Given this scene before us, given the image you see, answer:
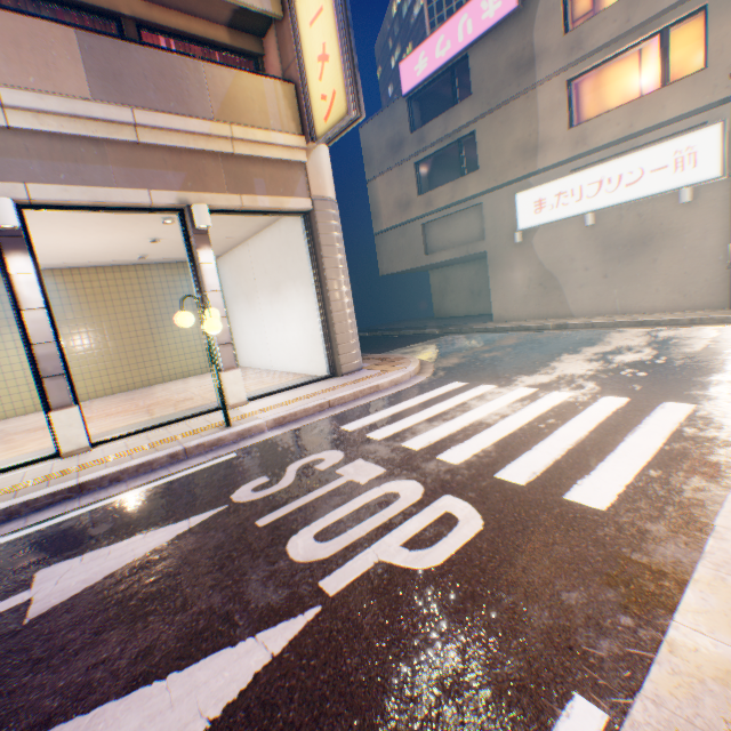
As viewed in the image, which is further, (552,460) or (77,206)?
(77,206)

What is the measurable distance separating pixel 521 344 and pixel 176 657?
11.4 m

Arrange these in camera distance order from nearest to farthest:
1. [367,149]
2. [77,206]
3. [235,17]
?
[77,206], [235,17], [367,149]

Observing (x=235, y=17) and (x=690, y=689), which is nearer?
(x=690, y=689)

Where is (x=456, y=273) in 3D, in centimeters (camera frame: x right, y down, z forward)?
(587, -594, 2361)

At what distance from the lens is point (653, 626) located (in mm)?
2078

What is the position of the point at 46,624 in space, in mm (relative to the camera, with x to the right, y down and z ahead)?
(-2458, 1992, 2814)

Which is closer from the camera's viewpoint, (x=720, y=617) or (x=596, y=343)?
(x=720, y=617)

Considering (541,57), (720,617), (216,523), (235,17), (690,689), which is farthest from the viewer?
(541,57)

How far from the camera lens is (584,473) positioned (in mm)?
3736

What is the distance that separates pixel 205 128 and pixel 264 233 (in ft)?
13.0

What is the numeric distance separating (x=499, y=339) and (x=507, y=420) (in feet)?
27.3

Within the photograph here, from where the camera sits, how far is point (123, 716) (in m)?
2.03

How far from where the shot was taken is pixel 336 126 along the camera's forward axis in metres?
7.50

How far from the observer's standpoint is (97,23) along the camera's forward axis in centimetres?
746

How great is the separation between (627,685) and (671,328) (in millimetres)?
11661

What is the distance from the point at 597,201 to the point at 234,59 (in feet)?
39.6

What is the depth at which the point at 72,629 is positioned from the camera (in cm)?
272

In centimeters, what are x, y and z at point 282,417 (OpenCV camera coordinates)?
(-156, 98, 688)

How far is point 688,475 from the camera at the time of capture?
343 cm

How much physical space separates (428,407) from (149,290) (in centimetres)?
1179

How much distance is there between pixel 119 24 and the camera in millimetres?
7543

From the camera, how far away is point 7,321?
11.1 metres
